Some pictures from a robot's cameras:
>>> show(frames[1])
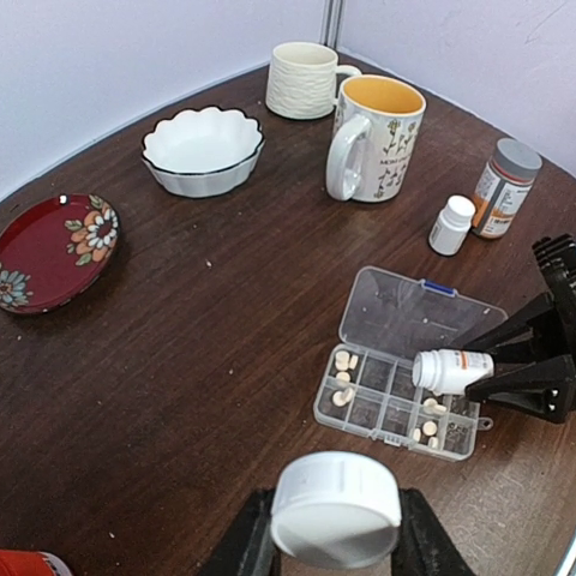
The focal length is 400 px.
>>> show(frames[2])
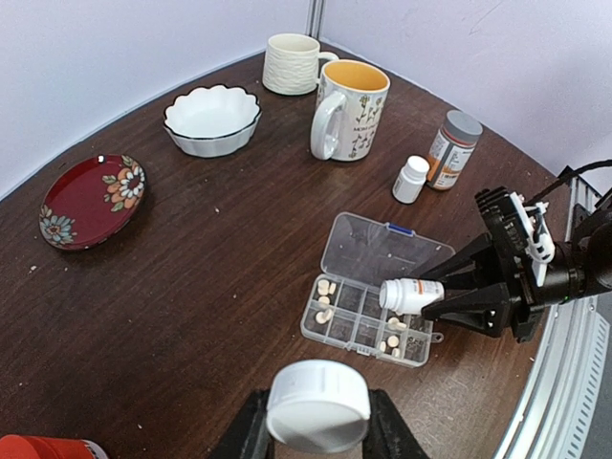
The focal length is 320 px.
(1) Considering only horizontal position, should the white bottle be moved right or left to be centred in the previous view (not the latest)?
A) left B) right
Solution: A)
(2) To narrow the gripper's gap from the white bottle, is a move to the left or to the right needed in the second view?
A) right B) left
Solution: A)
